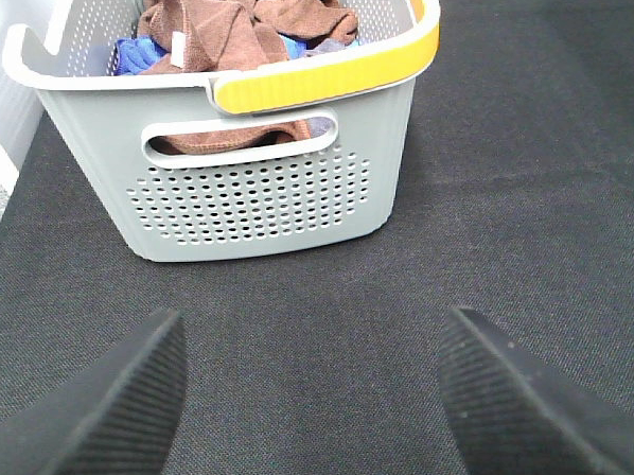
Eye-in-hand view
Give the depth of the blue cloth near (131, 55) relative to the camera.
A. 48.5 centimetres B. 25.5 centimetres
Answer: A
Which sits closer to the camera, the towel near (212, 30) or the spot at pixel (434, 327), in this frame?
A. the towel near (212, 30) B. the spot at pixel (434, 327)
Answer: B
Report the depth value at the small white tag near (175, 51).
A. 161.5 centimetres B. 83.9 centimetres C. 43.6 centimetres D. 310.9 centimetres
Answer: C
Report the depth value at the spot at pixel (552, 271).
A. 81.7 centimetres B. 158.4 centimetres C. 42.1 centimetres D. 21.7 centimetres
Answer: C
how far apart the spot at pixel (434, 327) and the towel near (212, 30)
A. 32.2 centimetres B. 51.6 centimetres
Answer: A
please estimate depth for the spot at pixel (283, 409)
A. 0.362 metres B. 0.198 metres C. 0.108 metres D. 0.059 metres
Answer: A
